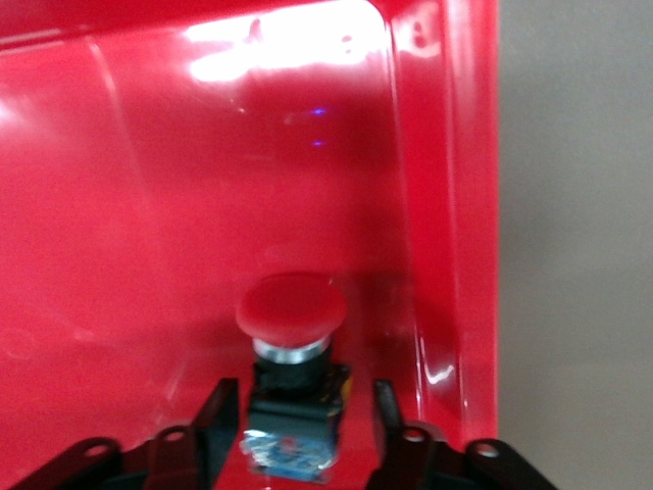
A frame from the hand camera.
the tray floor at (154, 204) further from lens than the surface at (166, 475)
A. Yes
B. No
A.
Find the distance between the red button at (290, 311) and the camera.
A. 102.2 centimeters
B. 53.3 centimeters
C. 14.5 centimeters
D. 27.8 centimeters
C.
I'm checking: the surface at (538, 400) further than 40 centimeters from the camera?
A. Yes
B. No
B.
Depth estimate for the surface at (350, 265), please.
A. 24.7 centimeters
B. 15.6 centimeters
B.
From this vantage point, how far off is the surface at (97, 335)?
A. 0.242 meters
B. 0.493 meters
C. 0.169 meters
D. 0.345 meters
C.
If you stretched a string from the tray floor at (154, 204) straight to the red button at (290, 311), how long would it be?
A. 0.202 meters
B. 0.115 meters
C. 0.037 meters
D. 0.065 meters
D.
